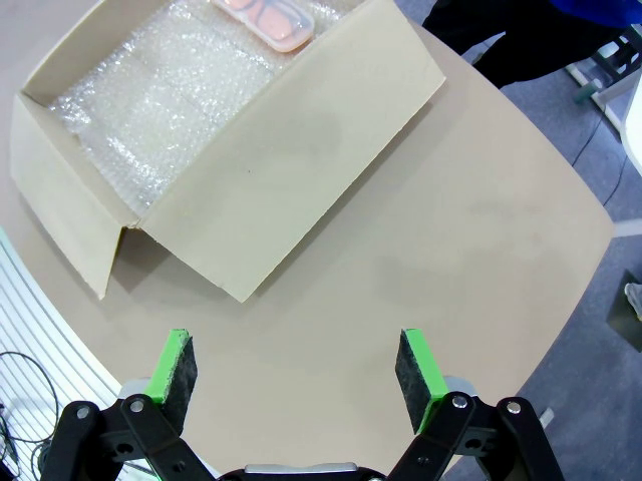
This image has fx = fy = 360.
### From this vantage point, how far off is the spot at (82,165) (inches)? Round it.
12in

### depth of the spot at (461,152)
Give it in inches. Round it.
16in

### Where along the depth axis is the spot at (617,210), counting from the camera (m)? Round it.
1.31m

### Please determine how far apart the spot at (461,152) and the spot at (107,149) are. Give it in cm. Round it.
42cm

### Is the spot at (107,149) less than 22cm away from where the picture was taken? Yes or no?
No

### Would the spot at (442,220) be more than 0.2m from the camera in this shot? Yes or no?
Yes

